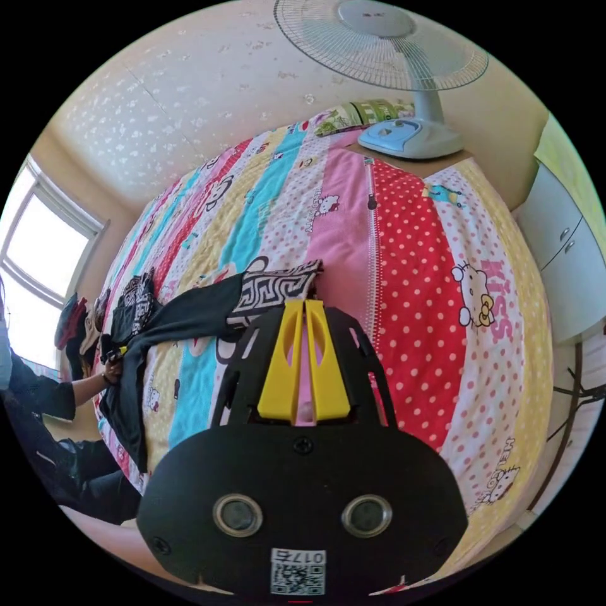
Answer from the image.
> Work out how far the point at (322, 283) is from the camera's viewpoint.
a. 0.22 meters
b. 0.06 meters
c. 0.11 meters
a. 0.22 meters
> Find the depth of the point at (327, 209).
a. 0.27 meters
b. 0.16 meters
a. 0.27 meters
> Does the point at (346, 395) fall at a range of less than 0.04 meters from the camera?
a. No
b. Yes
a. No
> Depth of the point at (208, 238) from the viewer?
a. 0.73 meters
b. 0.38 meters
b. 0.38 meters
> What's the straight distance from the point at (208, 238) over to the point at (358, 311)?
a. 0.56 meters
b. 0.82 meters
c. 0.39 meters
c. 0.39 meters
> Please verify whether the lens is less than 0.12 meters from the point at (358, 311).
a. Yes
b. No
b. No
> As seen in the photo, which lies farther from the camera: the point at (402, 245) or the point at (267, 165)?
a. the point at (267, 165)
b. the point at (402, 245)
a. the point at (267, 165)
